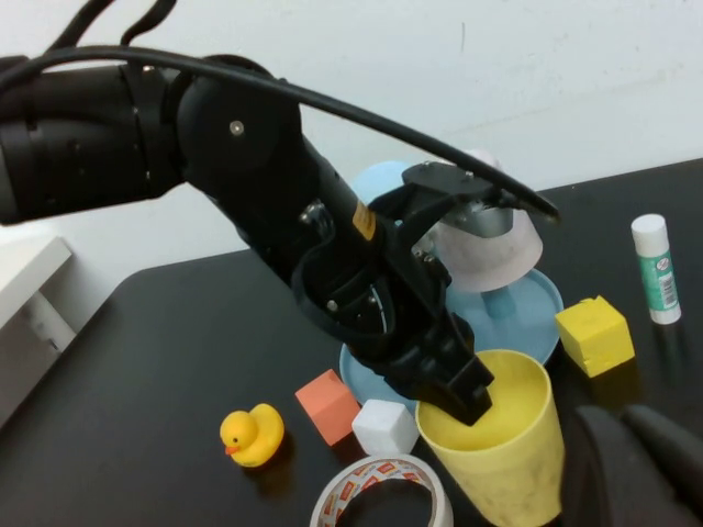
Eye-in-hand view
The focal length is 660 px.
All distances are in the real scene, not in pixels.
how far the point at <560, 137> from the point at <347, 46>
20.0 cm

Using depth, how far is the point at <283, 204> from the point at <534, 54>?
35.7 cm

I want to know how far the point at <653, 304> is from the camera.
42.3 cm

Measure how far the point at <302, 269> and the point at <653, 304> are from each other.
25.8 cm

